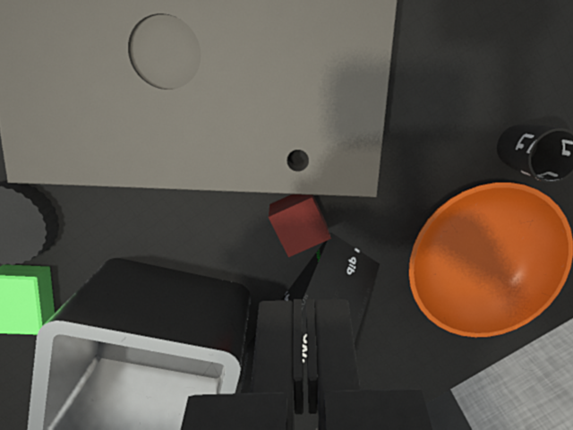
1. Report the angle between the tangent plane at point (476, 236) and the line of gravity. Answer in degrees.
90
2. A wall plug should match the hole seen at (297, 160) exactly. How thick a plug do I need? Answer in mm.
13
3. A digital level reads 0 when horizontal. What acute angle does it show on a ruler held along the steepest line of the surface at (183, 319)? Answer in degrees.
90
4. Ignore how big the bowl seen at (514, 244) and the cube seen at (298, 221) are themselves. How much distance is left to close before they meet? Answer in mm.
52
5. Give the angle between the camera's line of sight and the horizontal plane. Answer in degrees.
73
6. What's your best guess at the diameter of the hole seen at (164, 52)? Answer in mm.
38
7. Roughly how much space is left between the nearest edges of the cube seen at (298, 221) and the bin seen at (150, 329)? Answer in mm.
45
